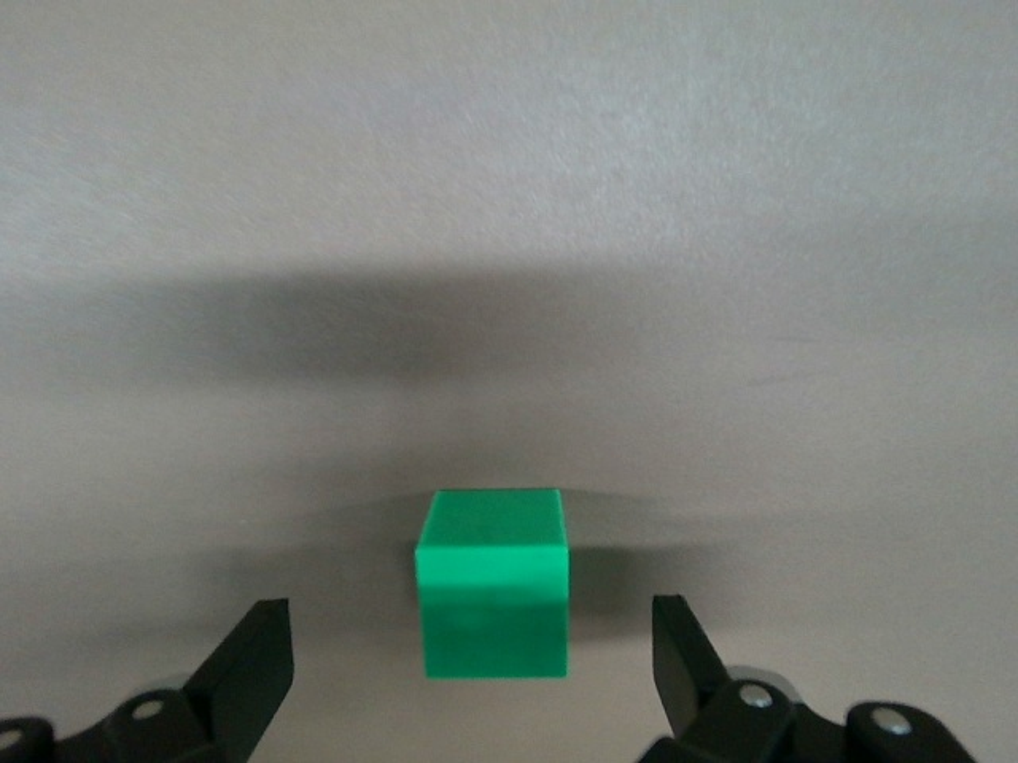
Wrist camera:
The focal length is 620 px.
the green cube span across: 3.4 centimetres
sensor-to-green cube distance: 13.7 centimetres
